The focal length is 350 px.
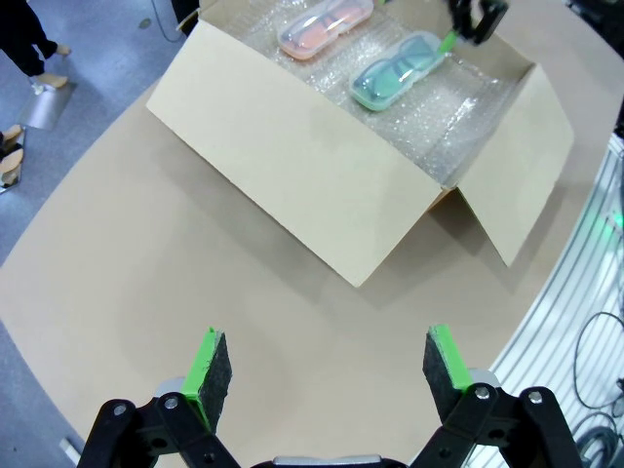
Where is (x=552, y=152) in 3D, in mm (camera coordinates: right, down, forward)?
(300, -108, 360)

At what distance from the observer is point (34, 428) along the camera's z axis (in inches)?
45.17

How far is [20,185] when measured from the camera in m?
1.389

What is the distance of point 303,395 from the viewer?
0.374 m

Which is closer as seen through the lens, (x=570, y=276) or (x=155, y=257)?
(x=155, y=257)

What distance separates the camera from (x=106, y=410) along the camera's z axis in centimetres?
8.4

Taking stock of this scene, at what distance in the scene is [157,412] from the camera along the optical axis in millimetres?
90

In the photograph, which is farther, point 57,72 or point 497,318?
point 57,72

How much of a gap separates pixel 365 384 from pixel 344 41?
1.483 feet

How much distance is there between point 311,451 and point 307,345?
130 millimetres

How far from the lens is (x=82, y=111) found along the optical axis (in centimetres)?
145.1

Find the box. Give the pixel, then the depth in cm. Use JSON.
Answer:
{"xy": [312, 175], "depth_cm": 34.6}

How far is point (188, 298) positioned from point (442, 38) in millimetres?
496

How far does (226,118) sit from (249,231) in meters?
0.133

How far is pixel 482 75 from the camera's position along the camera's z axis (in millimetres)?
438

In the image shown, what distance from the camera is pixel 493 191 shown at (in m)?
0.322

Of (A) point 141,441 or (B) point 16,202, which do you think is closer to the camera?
(A) point 141,441

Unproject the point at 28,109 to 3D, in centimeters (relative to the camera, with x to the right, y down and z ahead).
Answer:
(-163.6, -75.1, 147.3)
